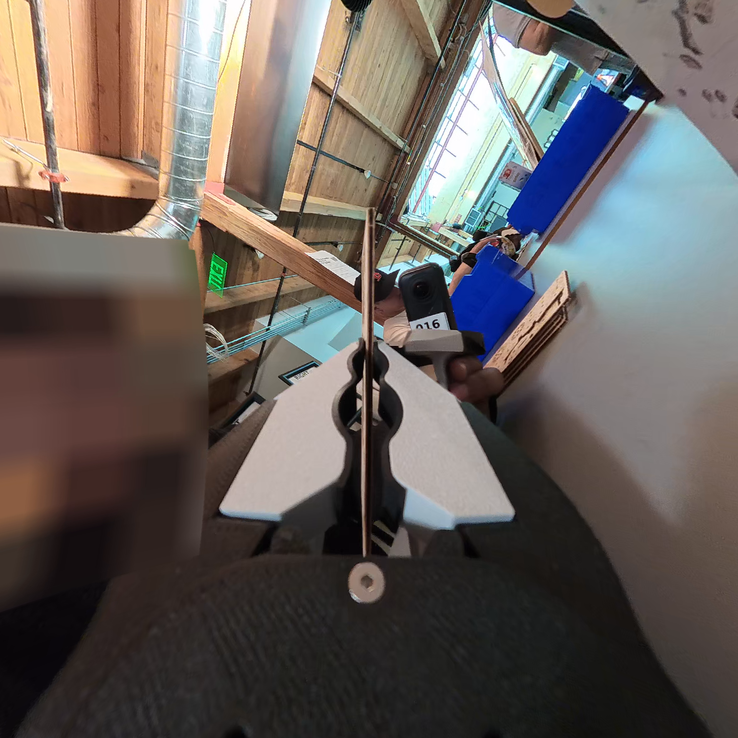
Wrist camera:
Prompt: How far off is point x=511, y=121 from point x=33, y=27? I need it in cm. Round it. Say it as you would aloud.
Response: two hundred centimetres

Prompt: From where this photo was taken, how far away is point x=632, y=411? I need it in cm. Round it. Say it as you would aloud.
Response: thirteen centimetres

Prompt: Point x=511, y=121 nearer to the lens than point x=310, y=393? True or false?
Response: false

